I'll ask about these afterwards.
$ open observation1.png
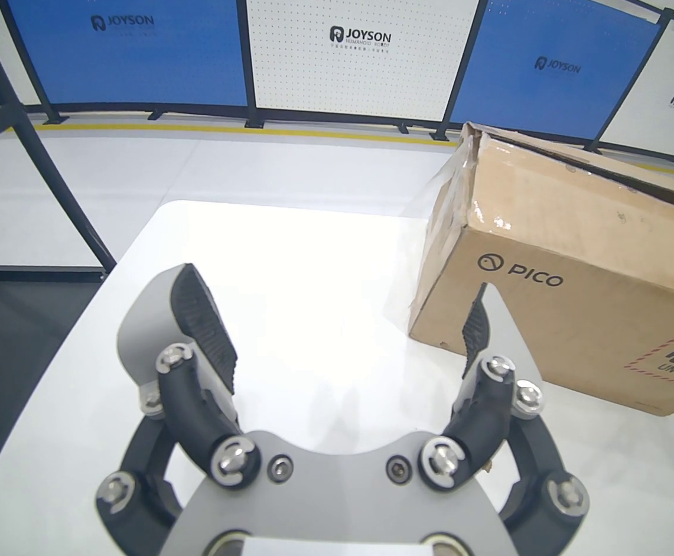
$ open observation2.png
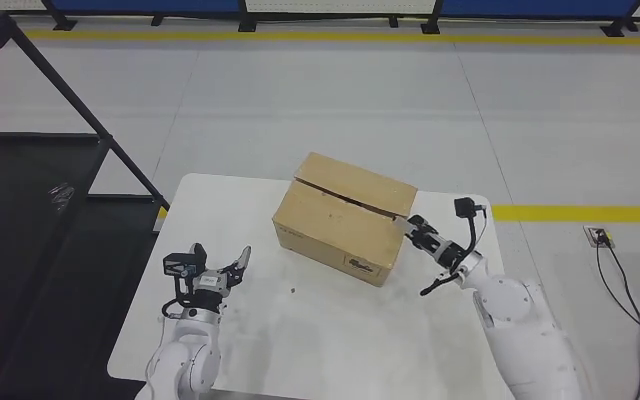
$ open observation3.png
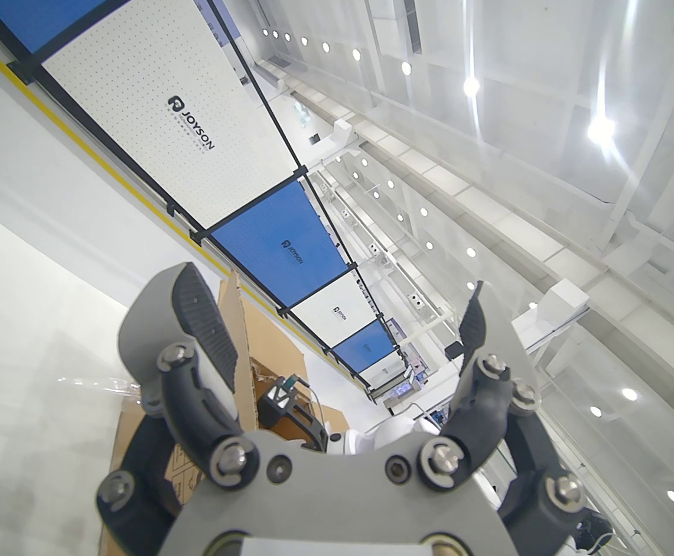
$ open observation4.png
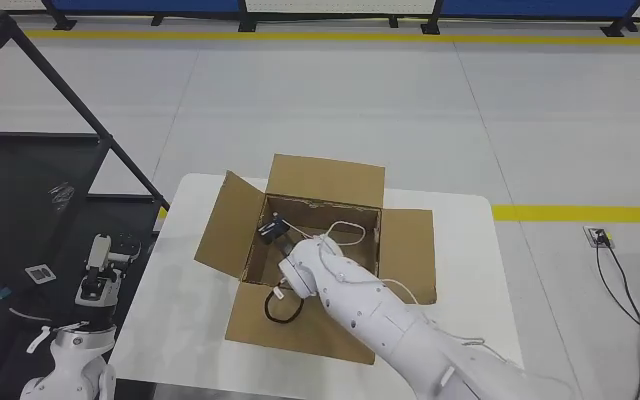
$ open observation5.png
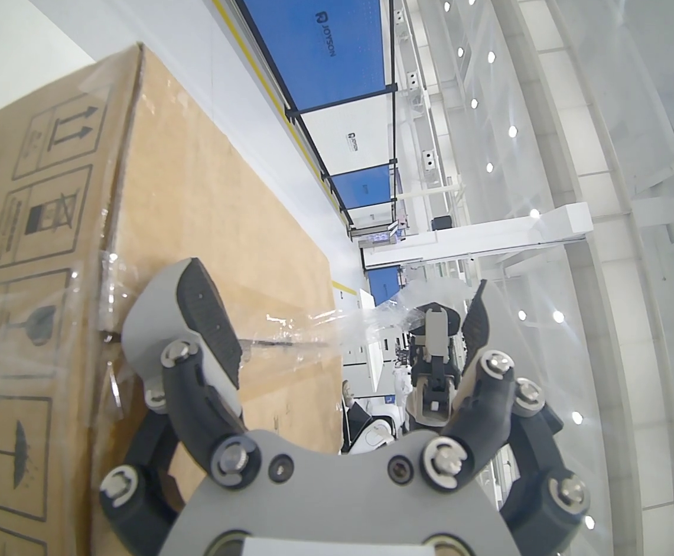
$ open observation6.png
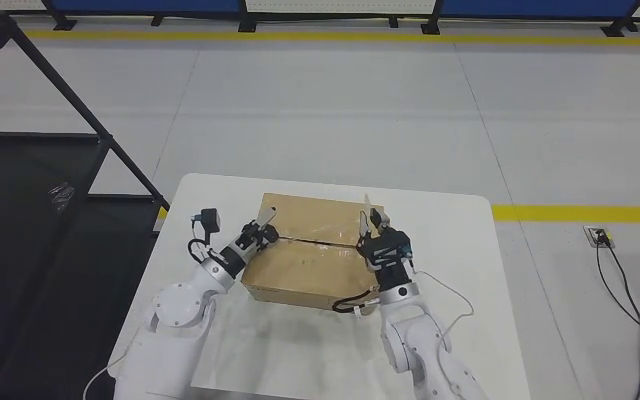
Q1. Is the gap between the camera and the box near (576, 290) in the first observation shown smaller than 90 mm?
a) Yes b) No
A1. b

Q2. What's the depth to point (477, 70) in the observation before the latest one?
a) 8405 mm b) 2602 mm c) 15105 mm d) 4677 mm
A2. a

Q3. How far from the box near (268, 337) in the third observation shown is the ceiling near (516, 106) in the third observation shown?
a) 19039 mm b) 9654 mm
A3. b

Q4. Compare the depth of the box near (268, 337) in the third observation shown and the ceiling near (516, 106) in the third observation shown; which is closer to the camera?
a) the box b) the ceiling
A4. a

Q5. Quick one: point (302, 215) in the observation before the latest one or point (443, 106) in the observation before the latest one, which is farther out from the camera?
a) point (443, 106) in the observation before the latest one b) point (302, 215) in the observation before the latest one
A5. a

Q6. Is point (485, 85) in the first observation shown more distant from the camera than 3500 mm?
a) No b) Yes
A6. a

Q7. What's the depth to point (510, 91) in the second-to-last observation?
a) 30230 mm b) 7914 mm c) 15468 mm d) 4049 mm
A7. b

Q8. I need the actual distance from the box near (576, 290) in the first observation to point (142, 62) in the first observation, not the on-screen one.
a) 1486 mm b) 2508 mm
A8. b

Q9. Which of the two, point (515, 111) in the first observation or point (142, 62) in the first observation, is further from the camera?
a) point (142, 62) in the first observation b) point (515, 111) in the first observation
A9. b

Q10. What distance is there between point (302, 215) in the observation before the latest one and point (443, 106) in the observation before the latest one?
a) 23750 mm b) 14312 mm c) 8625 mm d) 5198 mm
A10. c

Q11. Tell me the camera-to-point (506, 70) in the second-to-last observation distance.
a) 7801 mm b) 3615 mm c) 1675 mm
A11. a

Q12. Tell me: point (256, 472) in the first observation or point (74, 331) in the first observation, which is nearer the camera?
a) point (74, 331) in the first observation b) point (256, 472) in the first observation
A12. b

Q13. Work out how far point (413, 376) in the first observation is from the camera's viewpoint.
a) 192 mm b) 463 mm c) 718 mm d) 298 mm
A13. d

